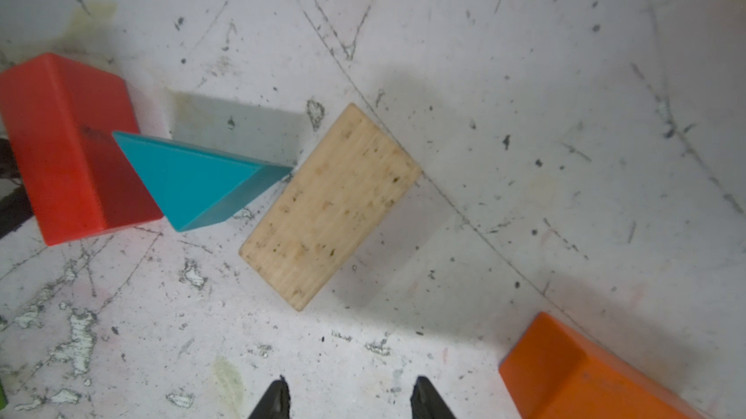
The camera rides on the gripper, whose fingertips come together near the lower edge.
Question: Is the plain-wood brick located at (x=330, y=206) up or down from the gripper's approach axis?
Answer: Up.

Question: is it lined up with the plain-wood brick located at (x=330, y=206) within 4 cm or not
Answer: No.

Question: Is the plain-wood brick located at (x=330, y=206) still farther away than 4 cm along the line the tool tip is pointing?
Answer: No.

